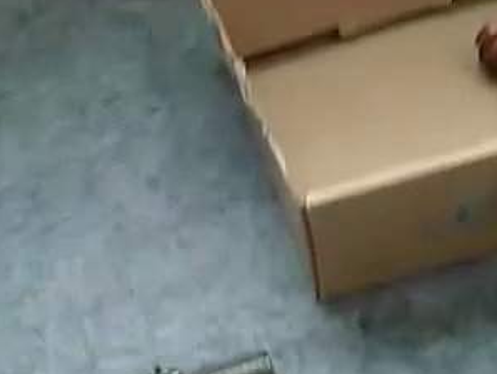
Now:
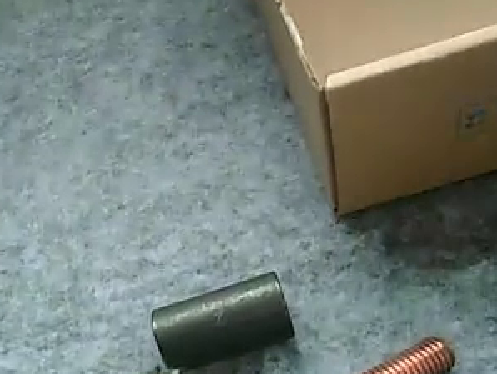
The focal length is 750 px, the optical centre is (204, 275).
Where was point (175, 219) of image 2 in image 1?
[179, 302]
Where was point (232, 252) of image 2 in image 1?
[229, 332]
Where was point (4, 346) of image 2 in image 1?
out of view
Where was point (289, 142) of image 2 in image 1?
[277, 237]
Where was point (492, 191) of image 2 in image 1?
[451, 280]
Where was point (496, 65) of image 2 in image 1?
[447, 179]
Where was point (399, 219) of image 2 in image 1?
[373, 304]
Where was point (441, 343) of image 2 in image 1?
out of view
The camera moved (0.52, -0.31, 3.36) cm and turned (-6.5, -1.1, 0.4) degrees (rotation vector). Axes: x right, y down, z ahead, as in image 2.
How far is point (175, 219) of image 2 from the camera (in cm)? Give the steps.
Match in image 1: (179, 302)
Lens distortion: small
Corrected for the turn = (179, 302) rotated by (6.5, 1.1, -0.4) degrees = (193, 217)
Shift in x = 193 - 175 = 18 px
Pixels from centre = 193 - 204 = -11 px
Depth = (focal length · move right - pixels from centre · move ahead) / shift = (750 · 0.52 - (-11) · 3.36) / 18 = (390 - (-36.96)) / 18 = 426.96 / 18 = 23.7 cm
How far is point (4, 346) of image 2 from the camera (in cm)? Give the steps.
Match in image 1: out of view, so can't triangulate
Depth by eye ≈ 21.8 cm
